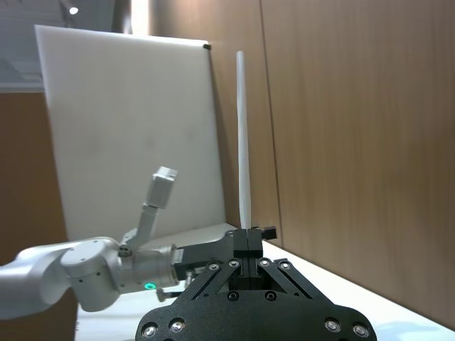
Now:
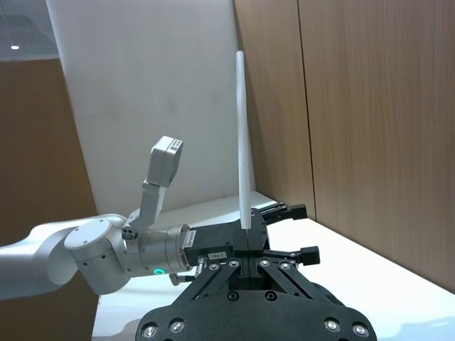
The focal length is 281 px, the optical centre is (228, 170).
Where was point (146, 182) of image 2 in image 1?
[145, 204]
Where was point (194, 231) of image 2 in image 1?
[182, 250]
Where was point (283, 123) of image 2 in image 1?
[252, 160]
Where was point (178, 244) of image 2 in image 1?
[169, 260]
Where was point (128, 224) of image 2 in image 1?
[124, 242]
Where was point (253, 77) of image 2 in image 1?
[226, 118]
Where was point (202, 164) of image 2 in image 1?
[177, 196]
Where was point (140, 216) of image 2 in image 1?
[137, 235]
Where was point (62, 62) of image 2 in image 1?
[48, 97]
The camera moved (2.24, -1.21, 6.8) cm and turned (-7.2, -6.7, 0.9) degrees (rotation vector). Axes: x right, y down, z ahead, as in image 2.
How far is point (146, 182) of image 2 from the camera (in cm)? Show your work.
In image 1: (145, 204)
Lens distortion: small
Corrected for the turn = (145, 204) rotated by (7.2, 6.7, -0.9) degrees = (180, 169)
Parallax in x = 180 - 146 = 34 px
Pixels from centre = 180 - 228 = -48 px
Depth = (focal length * move right - pixels from centre * move ahead) / parallax = (281 * 2.24 - (-48) * 6.8) / 34 = (629.44 - (-326.4)) / 34 = 955.84 / 34 = 28.1 cm
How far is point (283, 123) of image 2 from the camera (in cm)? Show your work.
In image 1: (252, 160)
Lens distortion: small
Corrected for the turn = (252, 160) rotated by (7.2, 6.7, -0.9) degrees = (286, 123)
Parallax in x = 286 - 283 = 3 px, too small to triangulate
Depth ~ 77.9 cm
